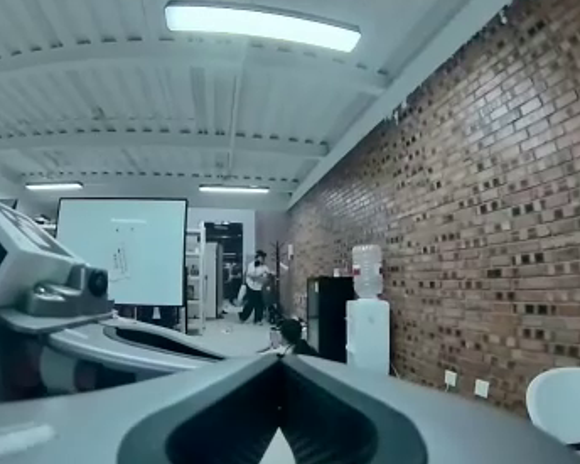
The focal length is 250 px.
How far is the spot at pixel [385, 181] beyond the spot at pixel [484, 356] as seen from the camera, in m?
1.01
Camera-to-spot at pixel [199, 257] range, in m?
4.42
Please report how much more distance separates the camera from the spot at pixel [272, 221] than from the spot at pixel [108, 26]. Measure in m.
3.58
